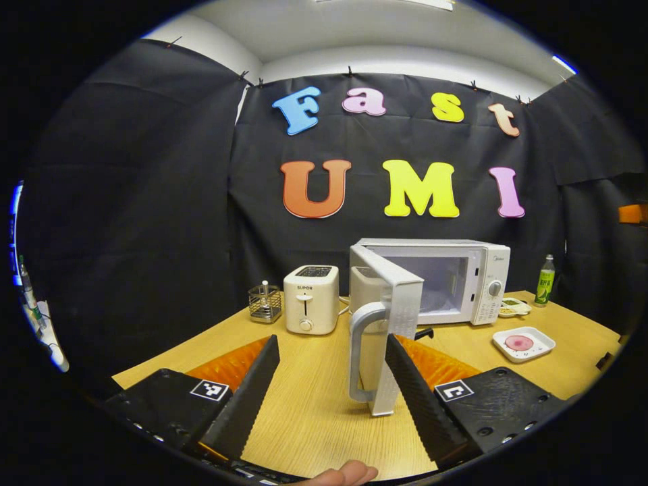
Q1. How far off is pixel <273, 268> from whoever took this picture? I need it in millimetres.
A1. It's 927 mm away.

Q2. For this photo, is pixel <265, 194> or pixel <474, 251> closer to the camera?
A2. Pixel <474, 251> is in front.

Q3. distance from camera to pixel <499, 132>? I need it in millimetres.
A3. 709 mm or so.

